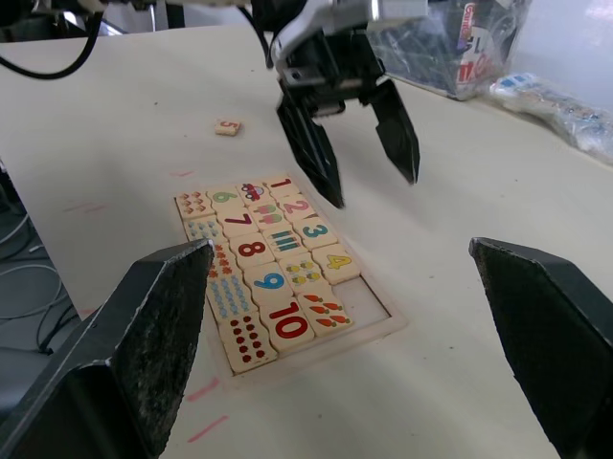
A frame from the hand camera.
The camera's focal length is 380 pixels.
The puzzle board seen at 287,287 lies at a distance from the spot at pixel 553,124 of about 49 centimetres.
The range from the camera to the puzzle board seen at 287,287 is 27 centimetres.
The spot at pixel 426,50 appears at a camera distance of 59 centimetres.
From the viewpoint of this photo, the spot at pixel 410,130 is 26 centimetres away.
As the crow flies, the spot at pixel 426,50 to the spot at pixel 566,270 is 62 centimetres.
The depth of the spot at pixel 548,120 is 53 centimetres.
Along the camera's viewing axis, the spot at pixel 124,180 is 36 centimetres out.
